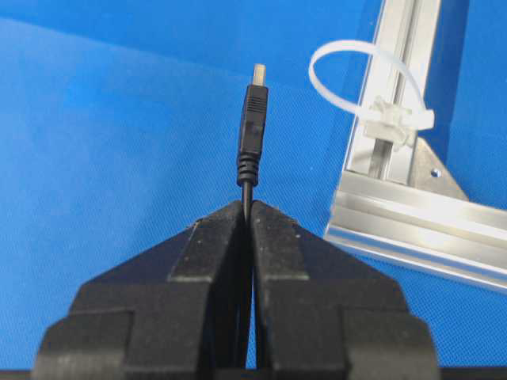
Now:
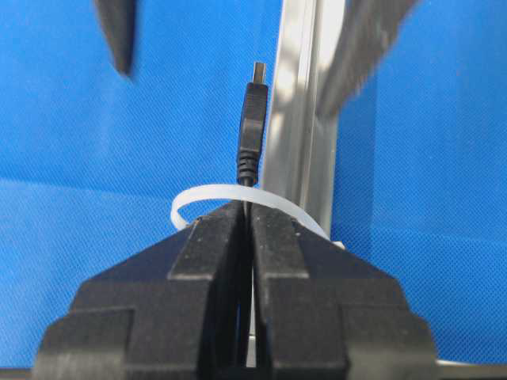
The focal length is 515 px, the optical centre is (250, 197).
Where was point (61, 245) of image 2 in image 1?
[202, 108]
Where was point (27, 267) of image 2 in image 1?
[175, 120]
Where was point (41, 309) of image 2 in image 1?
[185, 151]
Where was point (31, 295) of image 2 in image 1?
[177, 140]
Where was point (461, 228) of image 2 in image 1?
out of view
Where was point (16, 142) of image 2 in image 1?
[171, 30]
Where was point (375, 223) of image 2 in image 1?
[455, 123]
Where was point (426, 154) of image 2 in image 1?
[504, 77]
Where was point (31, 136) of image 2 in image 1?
[183, 27]
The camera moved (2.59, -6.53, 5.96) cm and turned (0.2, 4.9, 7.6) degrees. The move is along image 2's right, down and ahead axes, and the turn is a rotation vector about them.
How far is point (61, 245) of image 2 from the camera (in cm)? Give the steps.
Match in image 1: (202, 108)
Lens distortion: small
Corrected for the turn = (202, 108) rotated by (-0.2, -4.9, -7.6) degrees = (146, 119)
Shift in y = 119 - 245 = -126 px
Pixels from centre = 119 - 197 = -78 px
Depth = (focal length × move down - pixels from centre × move ahead) / shift = (515 × (-6.53) - (-78) × 5.96) / (-126) = (-3362.95 - (-464.88)) / (-126) = -2898.07 / (-126) = 23.0 cm
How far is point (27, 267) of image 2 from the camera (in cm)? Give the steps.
Match in image 1: (175, 120)
Lens distortion: small
Corrected for the turn = (175, 120) rotated by (-0.2, -4.9, -7.6) degrees = (120, 134)
Shift in y = 134 - 267 = -133 px
Pixels from centre = 134 - 197 = -63 px
Depth = (focal length × move down - pixels from centre × move ahead) / shift = (515 × (-6.53) - (-63) × 5.96) / (-133) = (-3362.95 - (-375.48)) / (-133) = -2987.47 / (-133) = 22.5 cm
